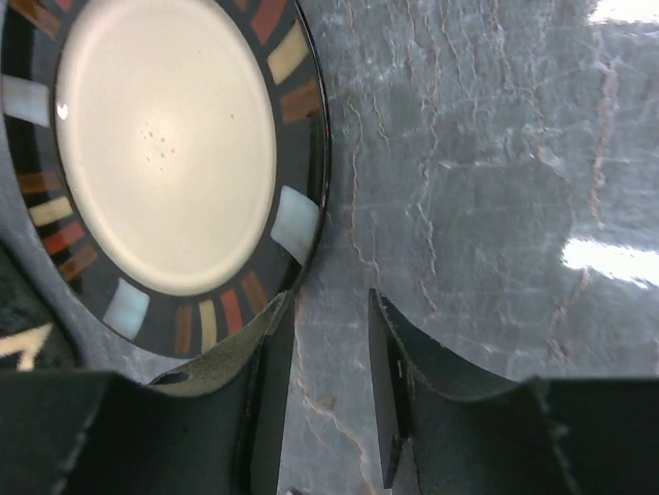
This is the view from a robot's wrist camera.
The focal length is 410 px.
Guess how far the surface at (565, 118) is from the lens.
0.137 metres
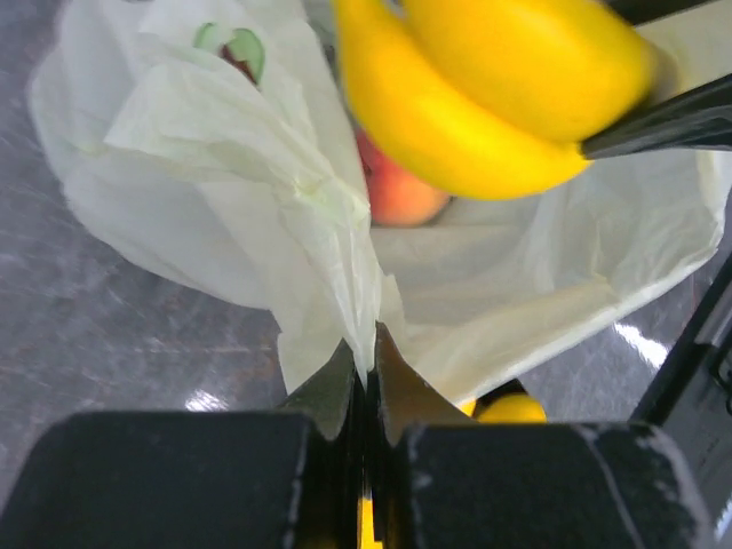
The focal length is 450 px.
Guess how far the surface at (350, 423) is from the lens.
0.070 metres
